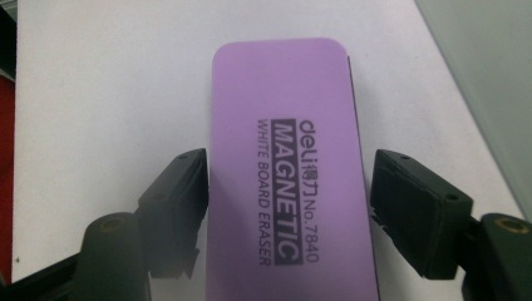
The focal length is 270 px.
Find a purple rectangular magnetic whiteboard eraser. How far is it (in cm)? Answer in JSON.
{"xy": [290, 251], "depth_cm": 8.1}
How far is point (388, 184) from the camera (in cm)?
8.4
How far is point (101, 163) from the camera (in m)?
0.121
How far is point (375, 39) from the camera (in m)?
0.133
